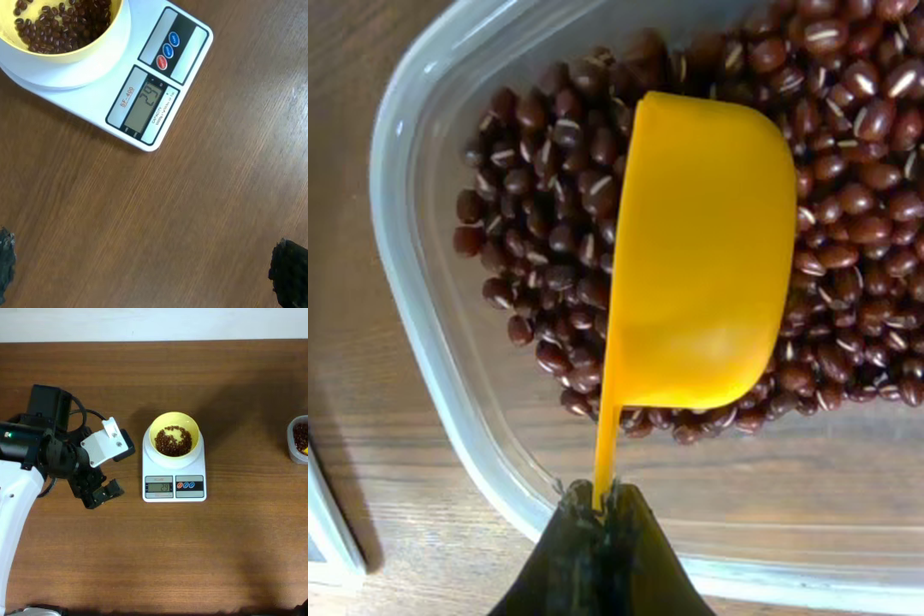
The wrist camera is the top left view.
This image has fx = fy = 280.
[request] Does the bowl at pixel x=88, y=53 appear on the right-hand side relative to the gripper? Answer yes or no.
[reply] no
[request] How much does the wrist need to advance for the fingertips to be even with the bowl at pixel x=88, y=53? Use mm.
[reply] about 183 millimeters
